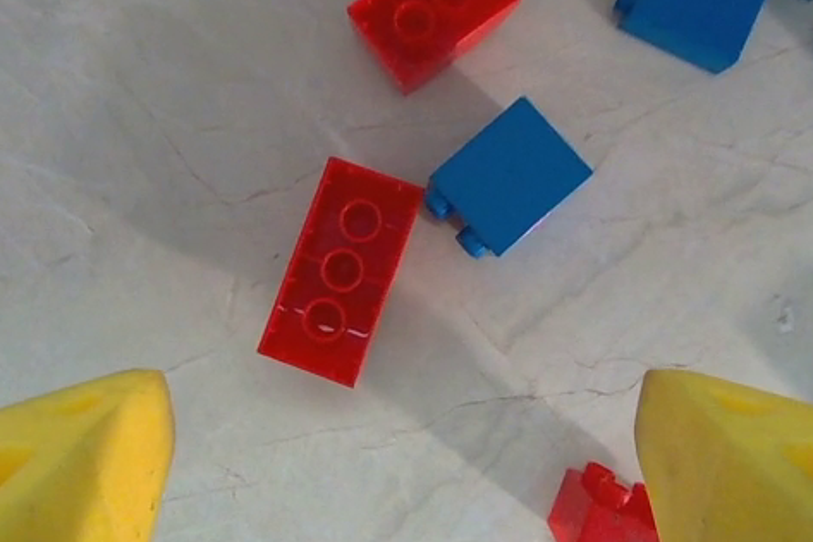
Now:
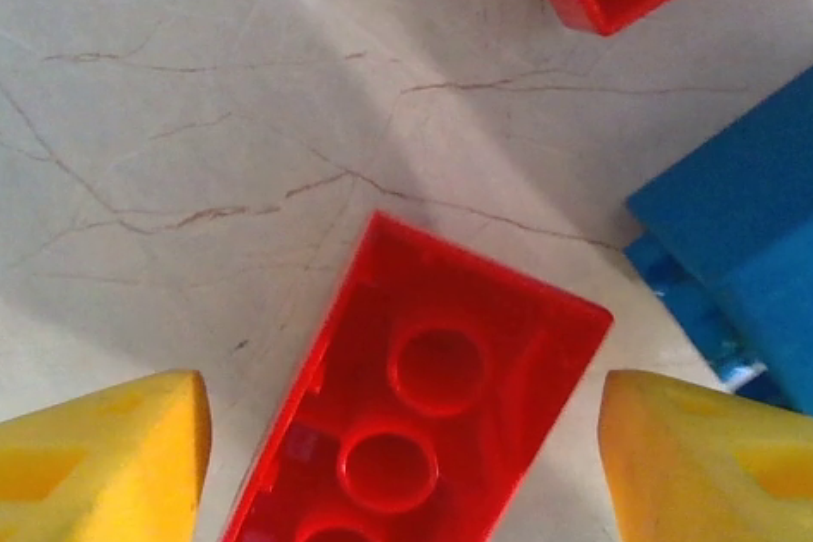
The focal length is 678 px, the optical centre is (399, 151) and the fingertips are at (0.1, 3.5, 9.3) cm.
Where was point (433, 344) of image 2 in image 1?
[357, 212]
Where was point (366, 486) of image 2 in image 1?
[334, 280]
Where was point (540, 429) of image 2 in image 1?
[401, 241]
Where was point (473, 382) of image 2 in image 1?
[374, 227]
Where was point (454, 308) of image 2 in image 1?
[363, 194]
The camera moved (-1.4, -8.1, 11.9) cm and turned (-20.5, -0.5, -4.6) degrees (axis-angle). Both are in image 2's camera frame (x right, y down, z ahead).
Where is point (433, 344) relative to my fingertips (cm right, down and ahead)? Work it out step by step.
Match in image 1: (357, 212)
Lens distortion: small
Without the rotation = (357, 212) rotated by (20.5, 0.5, 4.6) degrees = (367, -38)
Disparity in y = -38 - 344 = -382 px
Pixels from centre = -38 - 151 = -189 px
Depth = (focal length * move down - pixels from centre * move ahead) / disparity = (678 * (-8.1) - (-189) * 11.9) / (-382) = (-5491.8 - (-2249.1)) / (-382) = -3242.7 / (-382) = 8.5 cm
Right of the camera = (x - centre x) * depth / focal length = (433 - 399) * 8.5 / 678 = 0.4 cm
Down from the camera = (y - centre y) * depth / focal length = (344 - 151) * 8.5 / 678 = 2.4 cm
Offset = (right, down, depth) - fingertips = (0.4, 2.4, 8.5) - (0.1, 3.5, 9.3) = (0.3, -1.1, -0.8) cm
Would the fingertips close on that exact spot? maybe
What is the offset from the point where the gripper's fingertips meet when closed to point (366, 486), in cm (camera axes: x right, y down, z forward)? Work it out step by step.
Match in image 1: (334, 280)
Lens distortion: small
Without the rotation = (334, 280) rotated by (20.5, 0.5, 4.6) degrees = (340, 30)
Disparity in y = 30 - 486 = -456 px
Pixels from centre = 30 - 151 = -121 px
Depth = (focal length * move down - pixels from centre * move ahead) / disparity = (678 * (-8.1) - (-121) * 11.9) / (-456) = (-5491.8 - (-1439.9)) / (-456) = -4051.9 / (-456) = 8.9 cm
Right of the camera = (x - centre x) * depth / focal length = (366 - 399) * 8.9 / 678 = -0.4 cm
Down from the camera = (y - centre y) * depth / focal length = (486 - 151) * 8.9 / 678 = 4.4 cm
Offset = (right, down, depth) - fingertips = (-0.4, 4.4, 8.9) - (0.1, 3.5, 9.3) = (-0.5, 0.9, -0.4) cm
Would the fingertips close on that exact spot? yes
